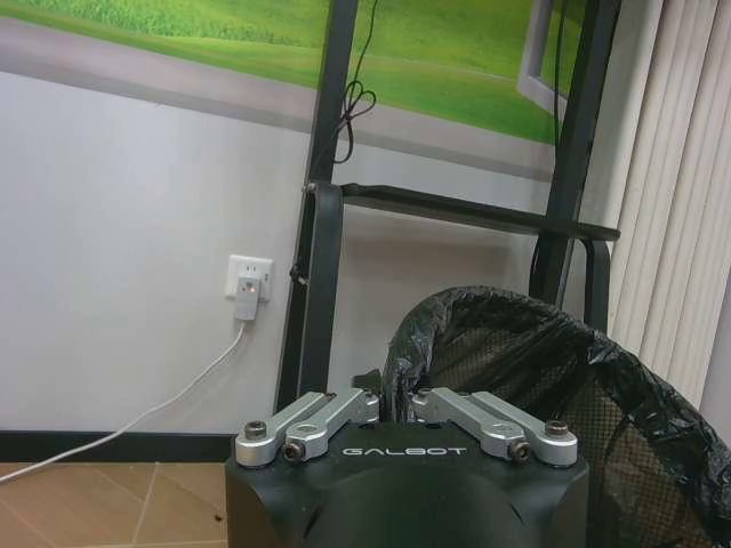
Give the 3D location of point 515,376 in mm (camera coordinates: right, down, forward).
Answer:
(92, 60, 276)

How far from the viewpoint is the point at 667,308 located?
1001 mm

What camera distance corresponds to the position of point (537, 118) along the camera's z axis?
3.319 ft

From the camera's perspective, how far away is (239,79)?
0.836 meters

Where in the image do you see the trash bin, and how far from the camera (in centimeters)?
(548, 378), 28.2 centimeters

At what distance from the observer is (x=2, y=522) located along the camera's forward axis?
0.684 meters

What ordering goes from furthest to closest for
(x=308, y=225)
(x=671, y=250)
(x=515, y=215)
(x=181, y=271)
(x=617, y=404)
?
(x=671, y=250) > (x=181, y=271) > (x=308, y=225) > (x=515, y=215) > (x=617, y=404)

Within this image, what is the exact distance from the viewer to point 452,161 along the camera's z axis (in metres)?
0.976

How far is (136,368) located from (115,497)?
22.8cm

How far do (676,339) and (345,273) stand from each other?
30.57 inches

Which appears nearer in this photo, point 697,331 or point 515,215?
point 515,215

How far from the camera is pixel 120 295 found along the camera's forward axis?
839mm

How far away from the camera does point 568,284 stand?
3.327 ft

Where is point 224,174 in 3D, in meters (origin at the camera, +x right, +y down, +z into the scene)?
(-0.273, -0.201, 0.855)

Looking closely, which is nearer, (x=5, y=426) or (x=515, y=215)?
(x=515, y=215)

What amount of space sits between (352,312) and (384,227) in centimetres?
19.3

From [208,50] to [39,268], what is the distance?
49.9 centimetres

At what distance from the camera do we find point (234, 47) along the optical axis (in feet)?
2.707
